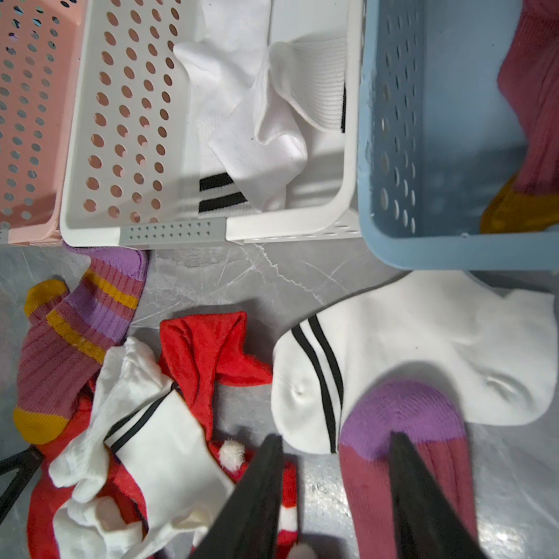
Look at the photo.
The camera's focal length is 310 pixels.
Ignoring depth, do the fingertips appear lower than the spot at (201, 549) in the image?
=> no
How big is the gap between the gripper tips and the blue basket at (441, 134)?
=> 6.9 inches
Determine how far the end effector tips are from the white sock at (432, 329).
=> 4.3 inches
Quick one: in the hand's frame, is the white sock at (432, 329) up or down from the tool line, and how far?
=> down by 0.8 inches
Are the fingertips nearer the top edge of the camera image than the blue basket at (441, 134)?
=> no
